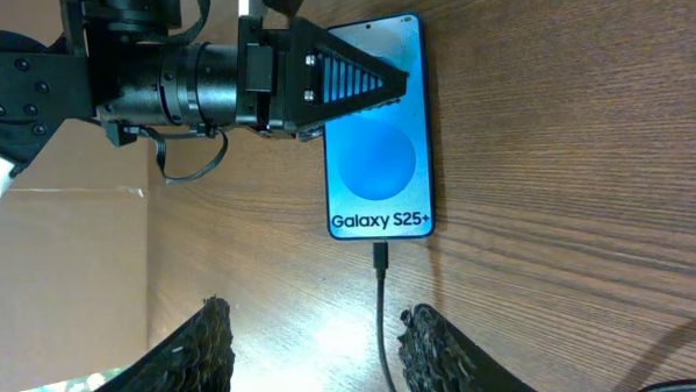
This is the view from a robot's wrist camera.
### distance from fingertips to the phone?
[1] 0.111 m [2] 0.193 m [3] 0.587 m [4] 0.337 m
[2] 0.193 m

